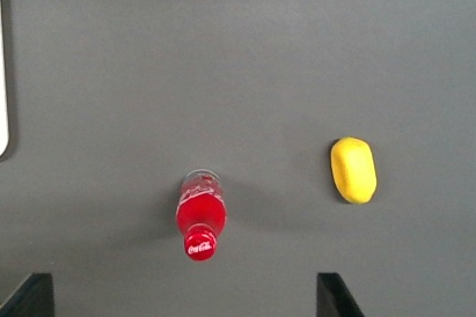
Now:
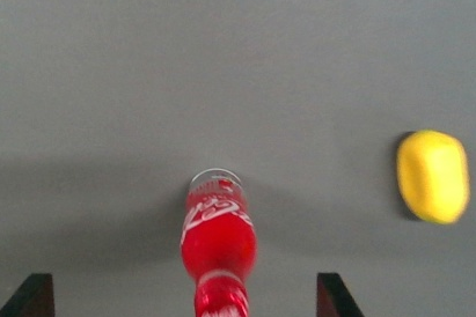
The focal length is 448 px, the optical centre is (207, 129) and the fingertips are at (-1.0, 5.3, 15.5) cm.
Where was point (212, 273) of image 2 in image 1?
[194, 224]
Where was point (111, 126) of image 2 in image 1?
[126, 141]
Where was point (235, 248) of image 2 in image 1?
[210, 213]
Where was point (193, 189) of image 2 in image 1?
[185, 182]
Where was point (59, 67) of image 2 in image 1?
[89, 101]
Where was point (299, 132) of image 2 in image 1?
[259, 142]
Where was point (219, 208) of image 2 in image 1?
[200, 191]
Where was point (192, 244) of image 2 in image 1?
[183, 212]
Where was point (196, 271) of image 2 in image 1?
[185, 227]
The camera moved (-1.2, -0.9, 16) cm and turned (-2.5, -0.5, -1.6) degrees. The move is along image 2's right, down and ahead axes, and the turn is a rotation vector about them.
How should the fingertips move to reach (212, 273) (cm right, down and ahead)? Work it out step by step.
Match in image 1: (194, 224)
Lens distortion: small
Without the rotation = (194, 224) rotated by (2.5, 0.5, 1.6) degrees = (196, 203)
Shift in y = 203 - 273 = -70 px
Pixels from centre = 203 - 129 = 74 px
Depth = (focal length * move down - pixels from centre * move ahead) / shift = (448 * (-0.9) - 74 * 16) / (-70) = (-403.2 - 1184) / (-70) = -1587.2 / (-70) = 22.7 cm
Right of the camera = (x - centre x) * depth / focal length = (212 - 207) * 22.7 / 448 = 0.3 cm
Down from the camera = (y - centre y) * depth / focal length = (273 - 129) * 22.7 / 448 = 7.3 cm
From the fingertips = (right, down, depth) - fingertips = (0.3, 7.3, 22.7) - (-1.0, 5.3, 15.5) = (1.3, 2.0, 7.2) cm
Between the fingers? no
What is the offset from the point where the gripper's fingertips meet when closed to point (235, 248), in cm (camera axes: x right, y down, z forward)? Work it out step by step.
Match in image 1: (210, 213)
Lens distortion: small
Without the rotation = (210, 213) rotated by (2.5, 0.5, 1.6) degrees = (212, 193)
Shift in y = 193 - 248 = -55 px
Pixels from centre = 193 - 129 = 64 px
Depth = (focal length * move down - pixels from centre * move ahead) / shift = (448 * (-0.9) - 64 * 16) / (-55) = (-403.2 - 1024) / (-55) = -1427.2 / (-55) = 25.9 cm
Right of the camera = (x - centre x) * depth / focal length = (235 - 207) * 25.9 / 448 = 1.6 cm
Down from the camera = (y - centre y) * depth / focal length = (248 - 129) * 25.9 / 448 = 6.9 cm
From the fingertips = (right, down, depth) - fingertips = (1.6, 6.9, 25.9) - (-1.0, 5.3, 15.5) = (2.6, 1.6, 10.4) cm
Between the fingers? no
